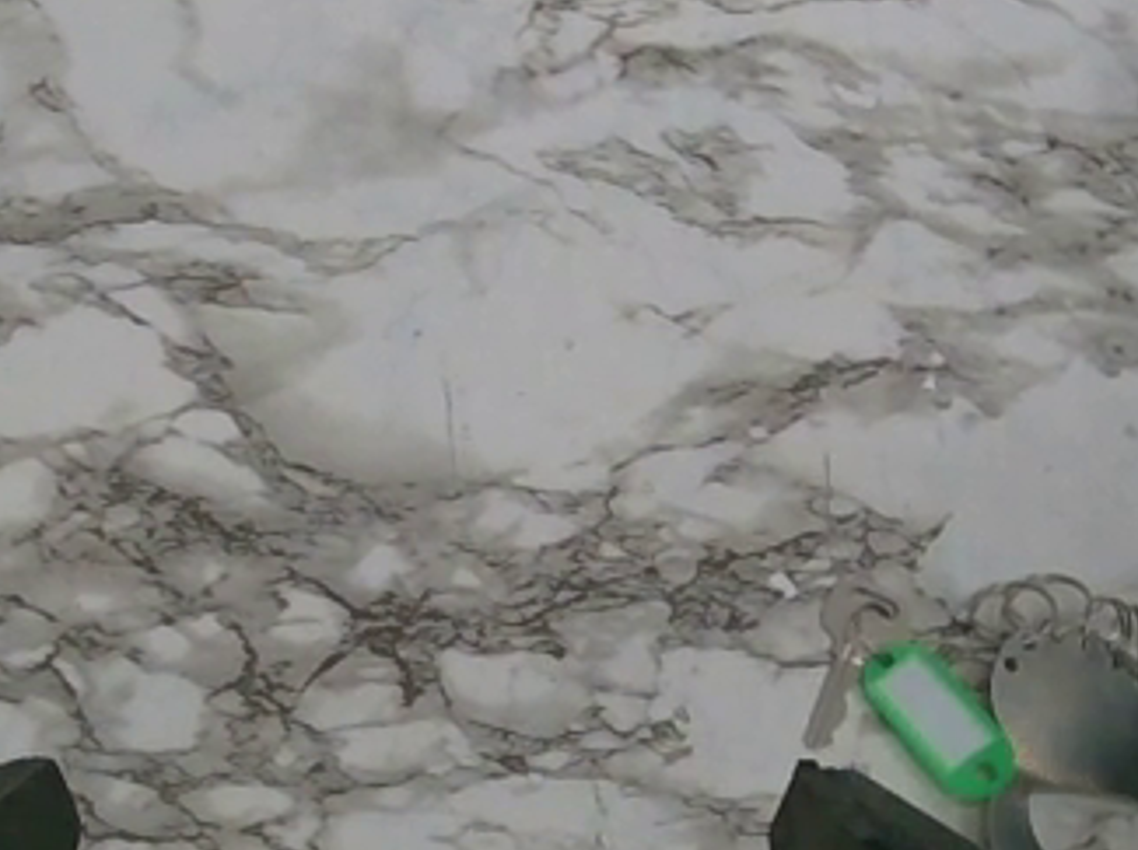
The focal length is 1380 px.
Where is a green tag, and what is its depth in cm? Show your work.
Position in the image: (919, 697)
Edge pixels: (882, 652), (999, 792)
Size in the image = √((999 − 882)² + (792 − 652)²) = 182 px
Real size ≈ 4.8 cm
Depth = focal length × real size ÷ size in the image = 1380 × 4.8 ÷ 182 = 36.4 cm
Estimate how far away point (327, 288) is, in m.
0.394
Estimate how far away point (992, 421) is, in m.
0.413
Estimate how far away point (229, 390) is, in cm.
37.8
